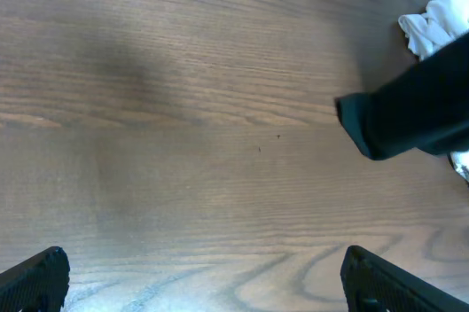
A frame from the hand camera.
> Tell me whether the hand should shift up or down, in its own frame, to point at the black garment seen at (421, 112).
down
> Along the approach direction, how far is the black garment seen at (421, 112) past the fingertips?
299 millimetres
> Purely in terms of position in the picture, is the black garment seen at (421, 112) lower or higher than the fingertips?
higher
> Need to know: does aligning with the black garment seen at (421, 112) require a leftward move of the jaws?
no
